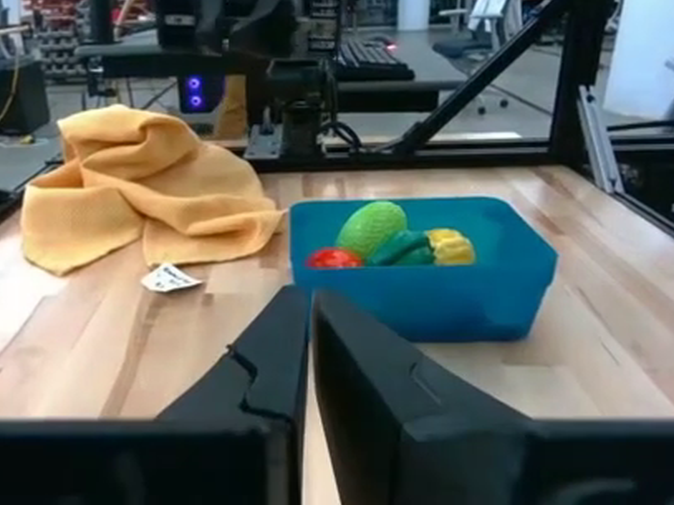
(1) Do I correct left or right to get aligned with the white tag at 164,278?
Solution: That's left.
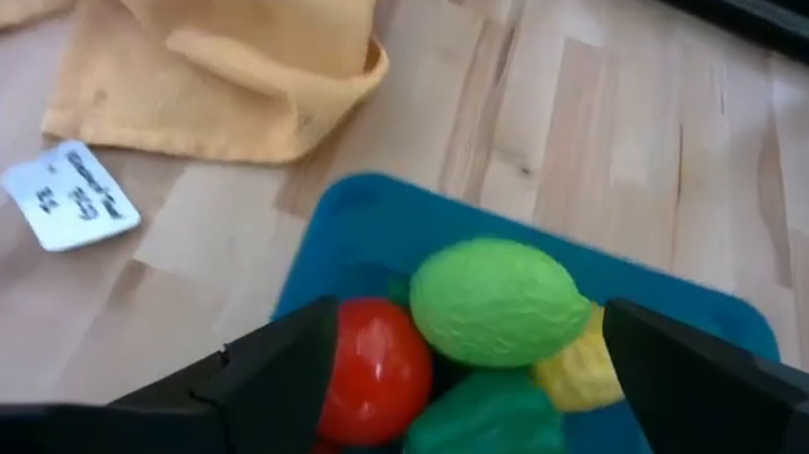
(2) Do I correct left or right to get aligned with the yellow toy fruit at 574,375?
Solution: That's right.
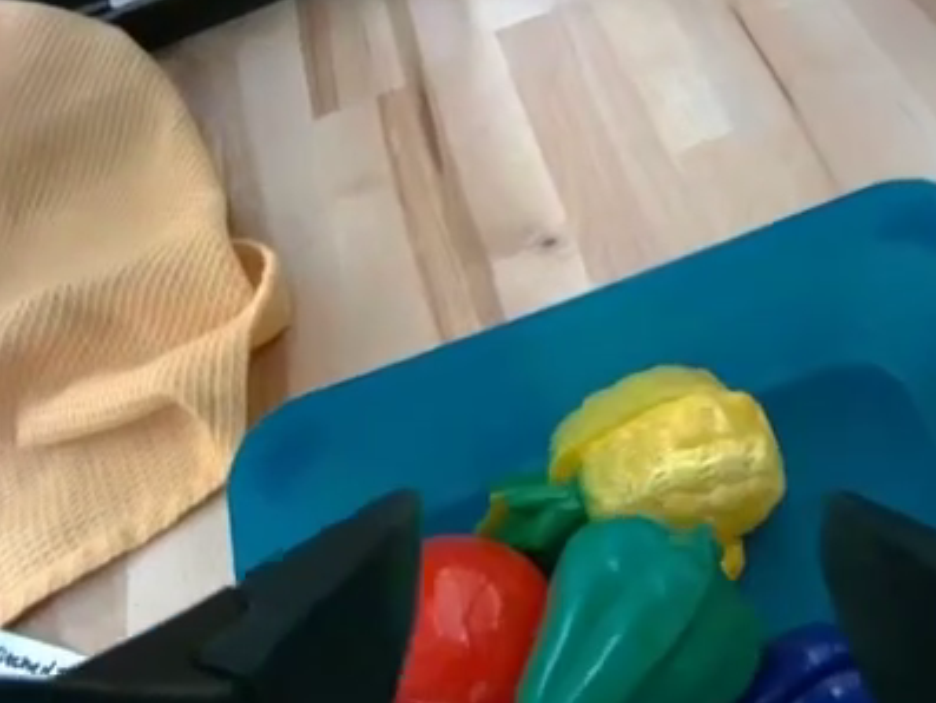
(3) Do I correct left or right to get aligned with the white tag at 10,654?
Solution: That's left.
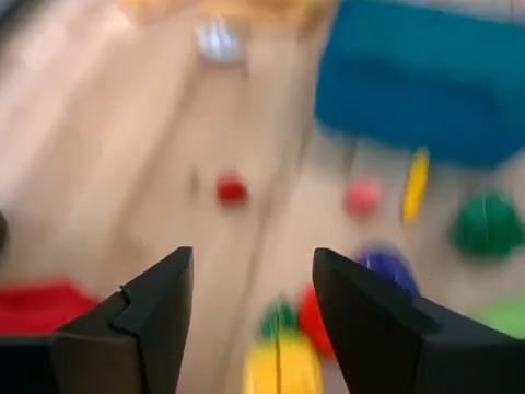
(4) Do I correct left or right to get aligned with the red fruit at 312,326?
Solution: That's right.
